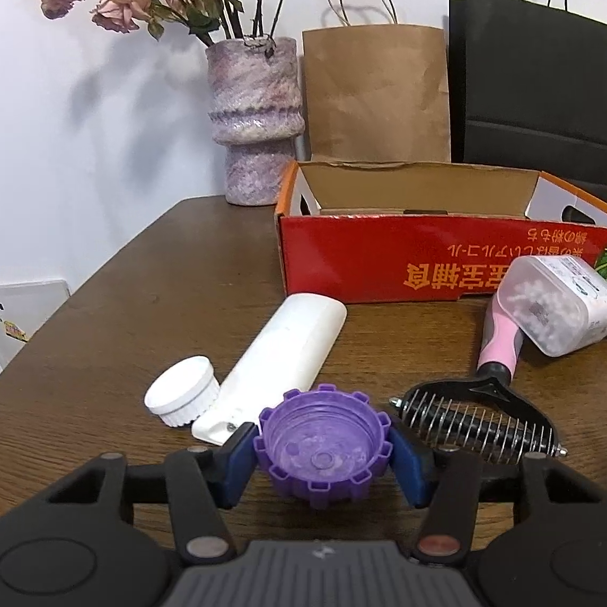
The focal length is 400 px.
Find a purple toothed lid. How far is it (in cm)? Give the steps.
Position in the image: (322, 451)
Edges: (259, 428), (388, 464)
Size in pixels = sqrt((388 - 259)^2 + (464 - 428)^2) = 134 px
True size ≈ 5.0 cm
Depth = focal length * true size / size in pixels = 400 * 5.0 / 134 = 14.9 cm
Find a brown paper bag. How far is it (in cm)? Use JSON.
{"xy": [374, 94], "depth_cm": 47.8}
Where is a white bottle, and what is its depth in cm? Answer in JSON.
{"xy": [282, 364], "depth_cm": 21.5}
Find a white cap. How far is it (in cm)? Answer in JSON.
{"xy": [182, 390], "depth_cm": 19.0}
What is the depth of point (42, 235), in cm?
69.2
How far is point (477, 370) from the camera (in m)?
0.21
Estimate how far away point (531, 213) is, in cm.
46.7
